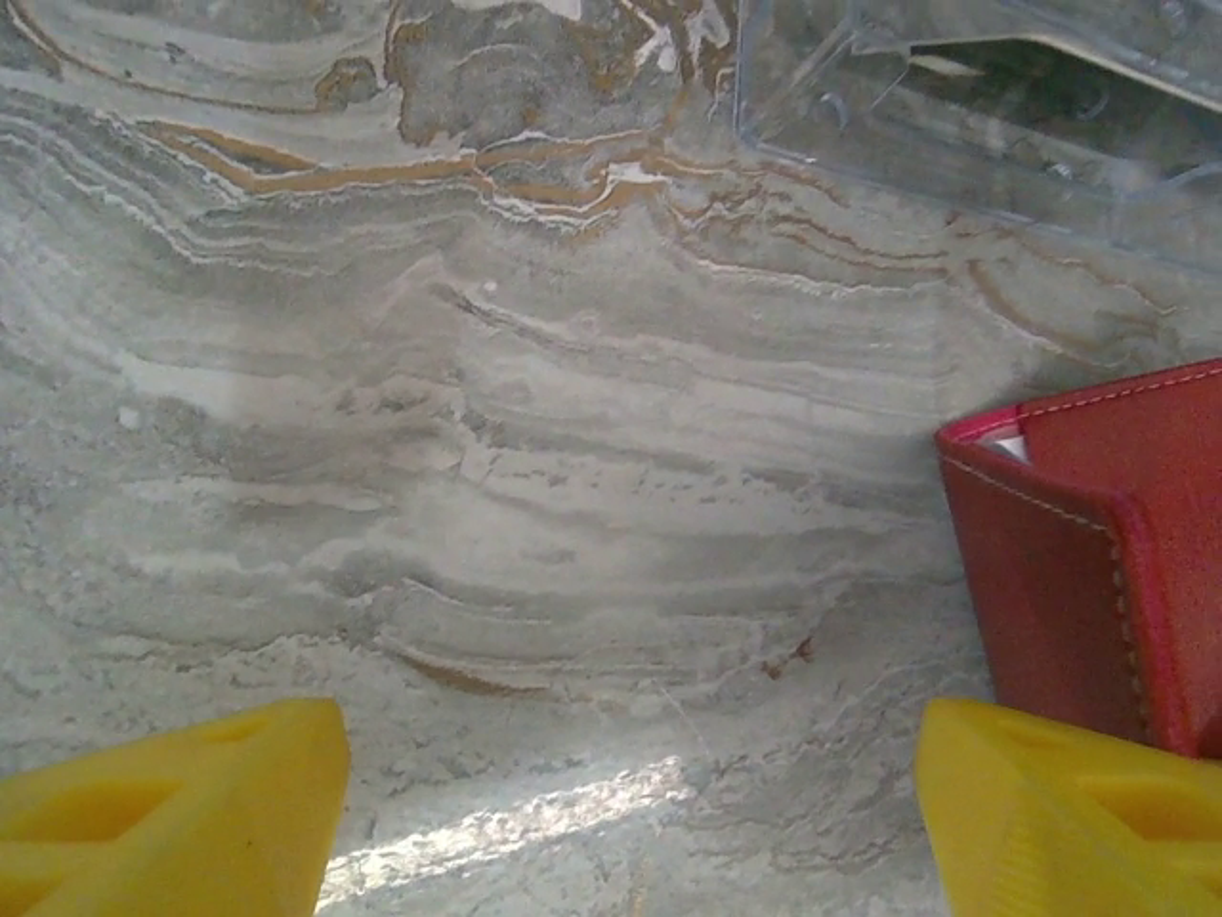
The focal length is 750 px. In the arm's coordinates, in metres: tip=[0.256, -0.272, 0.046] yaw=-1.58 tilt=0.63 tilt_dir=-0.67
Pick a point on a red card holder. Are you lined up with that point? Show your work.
Red card holder: pixel (1089, 535)
Going straight down, the gripper lands at: (552, 682)
Gap right in the picture ≈ 0.052 m
Gap up in the picture ≈ 0.025 m
Picture right, in the arm's axes = (cos(yaw), sin(yaw)) = (cos(-1.58), sin(-1.58)) = (-0.009, -1.000)
Picture up, in the arm's axes = (-sin(yaw), cos(yaw)) = (1.000, -0.009)
Move = gap right × picture right + gap up × picture up = 0.052 × (-0.009, -1.000) + 0.025 × (1.000, -0.009) = (0.025, -0.052) m
Goal = tip + move = (0.256, -0.272) + (0.025, -0.052) = (0.281, -0.324) m
Length of the move = √(0.025² + (-0.052)²) = 0.058 m
Lined up (within 0.02 m)? 0.058 ≥ 0.02, so no
